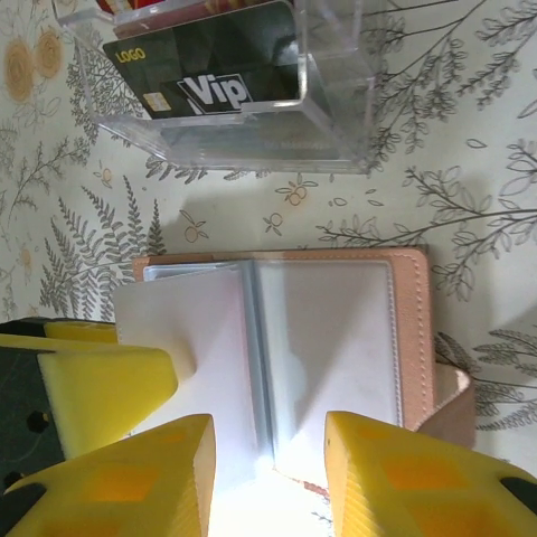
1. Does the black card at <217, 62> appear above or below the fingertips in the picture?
above
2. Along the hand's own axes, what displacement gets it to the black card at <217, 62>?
1.6 cm left, 7.3 cm up and 9.1 cm forward
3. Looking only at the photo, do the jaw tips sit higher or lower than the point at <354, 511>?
higher
